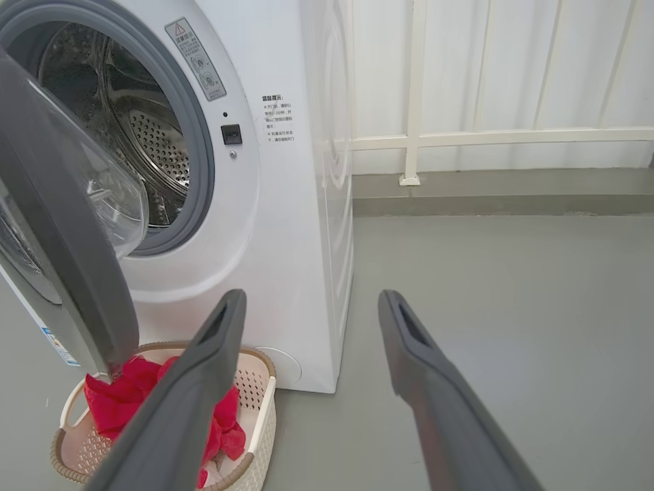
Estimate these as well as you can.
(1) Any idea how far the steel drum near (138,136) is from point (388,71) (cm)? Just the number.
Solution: 77.0
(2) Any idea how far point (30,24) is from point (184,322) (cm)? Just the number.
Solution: 43.0
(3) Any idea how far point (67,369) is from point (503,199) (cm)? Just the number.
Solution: 124.7
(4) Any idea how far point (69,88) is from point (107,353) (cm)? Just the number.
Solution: 56.9
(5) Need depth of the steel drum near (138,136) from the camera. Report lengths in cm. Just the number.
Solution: 69.3
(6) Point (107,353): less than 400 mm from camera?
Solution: yes
